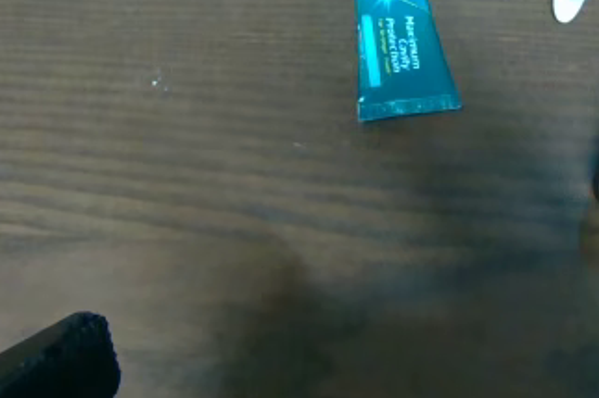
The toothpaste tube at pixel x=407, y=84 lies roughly 11.8 centimeters from the fingertips.
